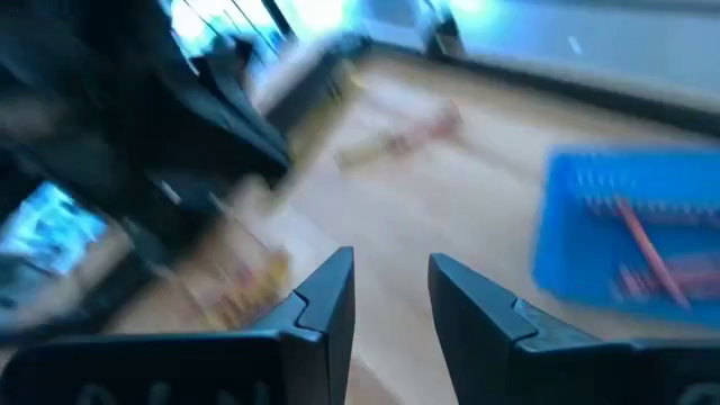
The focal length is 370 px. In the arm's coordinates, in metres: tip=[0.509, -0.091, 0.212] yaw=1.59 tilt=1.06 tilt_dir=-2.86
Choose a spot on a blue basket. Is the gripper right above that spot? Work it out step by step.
Blue basket: pixel (666, 180)
Where the gripper would land: (502, 386)
Offset right in the image ≈ 0.146 m
Offset up in the image ≈ 0.119 m
Image right, in the arm's axes = (cos(yaw), sin(yaw)) = (cos(1.59), sin(1.59)) = (-0.019, 1.000)
Image up, in the arm's axes = (-sin(yaw), cos(yaw)) = (-1.000, -0.019)
Move = offset right * image right + offset up * image up = 0.146 * (-0.019, 1.000) + 0.119 * (-1.000, -0.019) = (-0.122, 0.144) m
New position = tip + move = (0.509, -0.091) + (-0.122, 0.144) = (0.387, 0.053) m
Length of the move = sqrt((-0.122)^2 + 0.144^2) = 0.189 m
Lined up (within 0.02 m)? 0.189 >= 0.02, so no
